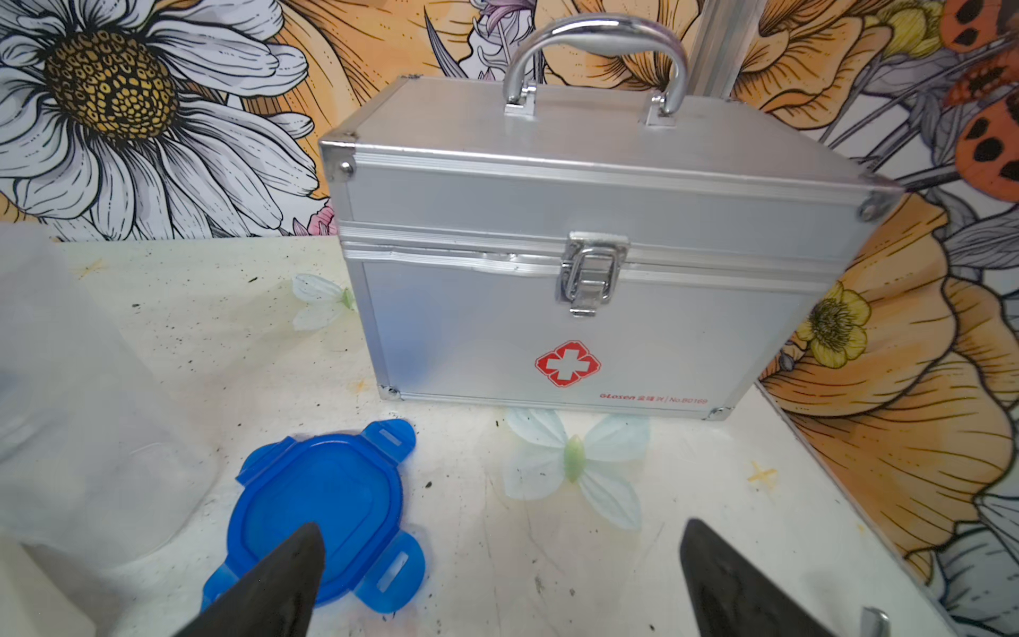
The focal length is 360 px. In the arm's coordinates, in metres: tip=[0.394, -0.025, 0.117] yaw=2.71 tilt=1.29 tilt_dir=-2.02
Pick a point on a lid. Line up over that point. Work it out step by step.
Lid: at (327, 481)
Where the gripper would land: (491, 631)
Error right in the picture ≈ -0.098 m
Error up in the picture ≈ 0.062 m
Picture right, in the arm's axes = (cos(yaw), sin(yaw)) = (cos(2.71), sin(2.71)) = (-0.908, 0.418)
Picture up, in the arm's axes = (-sin(yaw), cos(yaw)) = (-0.418, -0.908)
Move = error right * picture right + error up * picture up = -0.098 * (-0.908, 0.418) + 0.062 * (-0.418, -0.908) = (0.063, -0.097) m
New position = tip + move = (0.394, -0.025) + (0.063, -0.097) = (0.457, -0.122) m
Distance to move = sqrt(0.063^2 + (-0.097)^2) = 0.116 m
Lined up already (within 0.02 m)? 0.116 >= 0.02, so no
